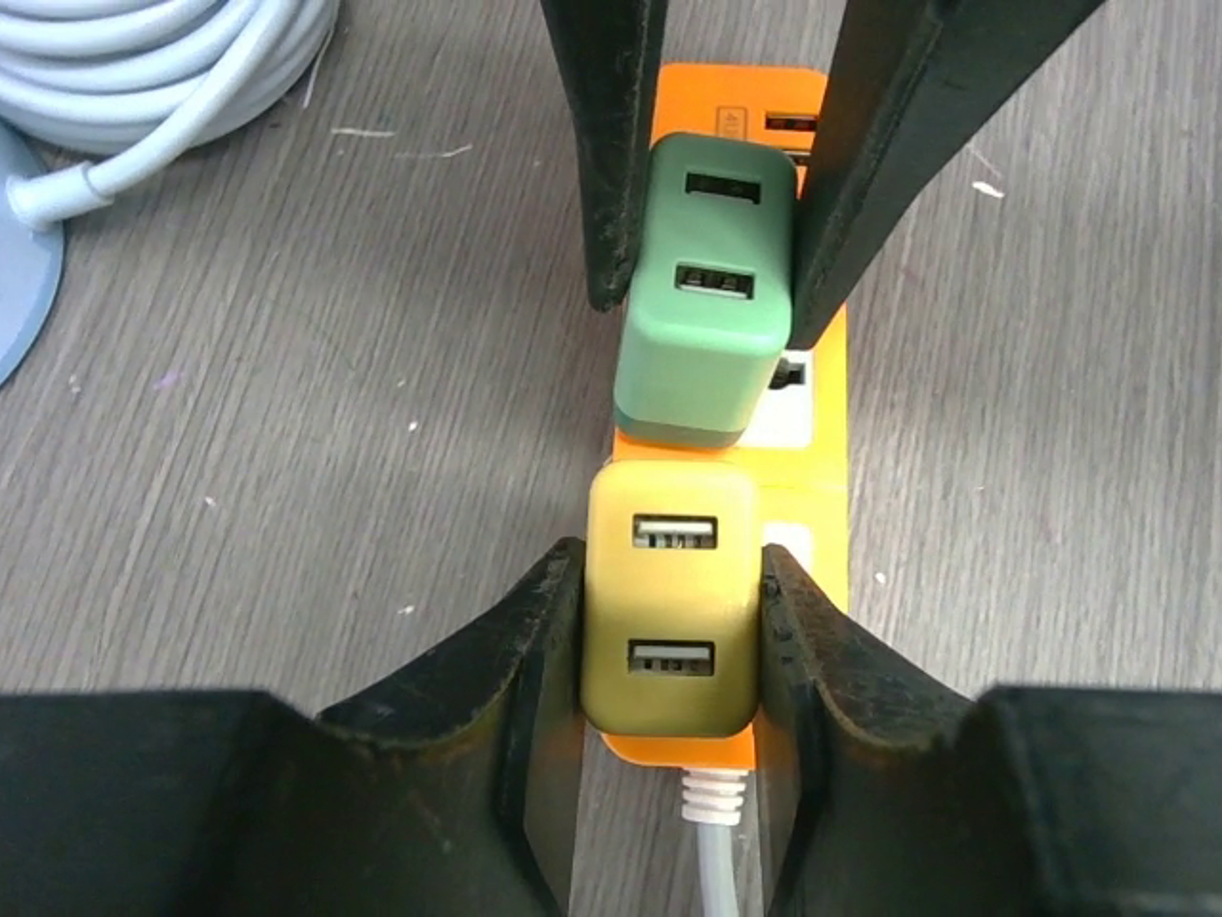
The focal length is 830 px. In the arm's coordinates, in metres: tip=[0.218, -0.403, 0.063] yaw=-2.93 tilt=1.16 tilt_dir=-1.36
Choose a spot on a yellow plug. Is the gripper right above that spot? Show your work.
Yellow plug: at (671, 539)
Going straight down, the gripper lands at: (665, 563)
Gap right in the picture ≈ 0.002 m
Gap up in the picture ≈ -0.001 m
Picture right, in the arm's axes = (cos(yaw), sin(yaw)) = (cos(-2.93), sin(-2.93)) = (-0.978, -0.210)
Picture up, in the arm's axes = (-sin(yaw), cos(yaw)) = (0.210, -0.978)
Move = gap right · picture right + gap up · picture up = 0.002 · (-0.978, -0.210) + (-0.001) · (0.210, -0.978) = (-0.002, 0.001) m
Goal = tip + move = (0.218, -0.403) + (-0.002, 0.001) = (0.216, -0.402) m
Length of the move = √((-0.002)² + 0.001²) = 0.002 m
Lined up (within 0.02 m)? 0.002 < 0.02, so yes
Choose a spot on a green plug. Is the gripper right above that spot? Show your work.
Green plug: at (711, 285)
Going straight down, the gripper lands at: (665, 563)
Gap right in the picture ≈ 0.007 m
Gap up in the picture ≈ 0.038 m
Picture right, in the arm's axes = (cos(yaw), sin(yaw)) = (cos(-2.93), sin(-2.93)) = (-0.978, -0.210)
Picture up, in the arm's axes = (-sin(yaw), cos(yaw)) = (0.210, -0.978)
Move = gap right · picture right + gap up · picture up = 0.007 · (-0.978, -0.210) + 0.038 · (0.210, -0.978) = (0.001, -0.039) m
Goal = tip + move = (0.218, -0.403) + (0.001, -0.039) = (0.219, -0.442) m
Length of the move = √(0.001² + (-0.039)²) = 0.039 m
Lined up (within 0.02 m)? 0.039 ≥ 0.02, so no
